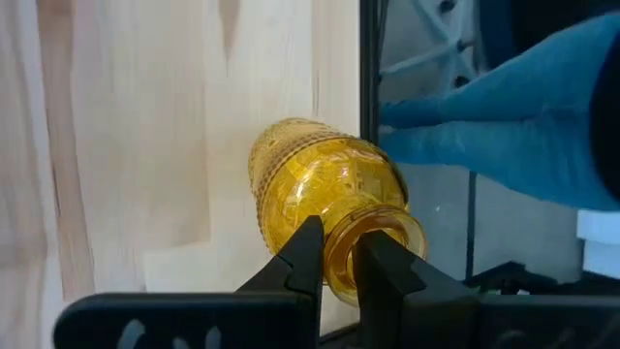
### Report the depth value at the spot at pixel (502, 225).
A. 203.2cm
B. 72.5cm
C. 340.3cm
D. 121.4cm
A. 203.2cm

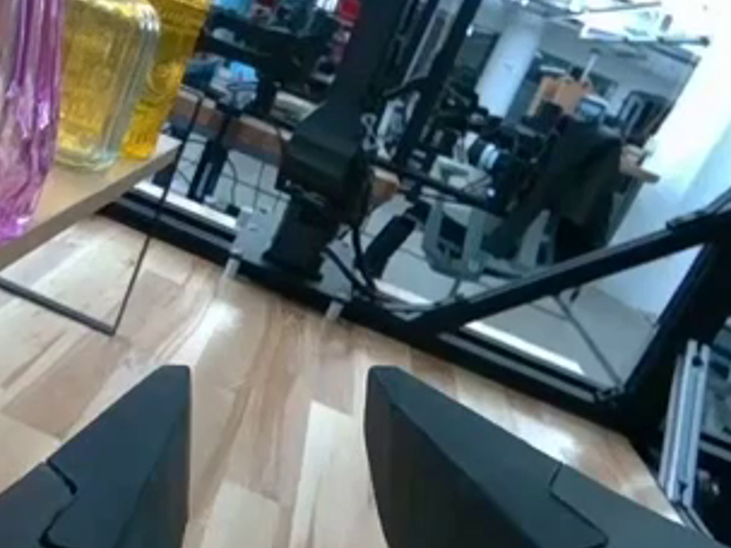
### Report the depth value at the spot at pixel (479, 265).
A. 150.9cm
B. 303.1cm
B. 303.1cm

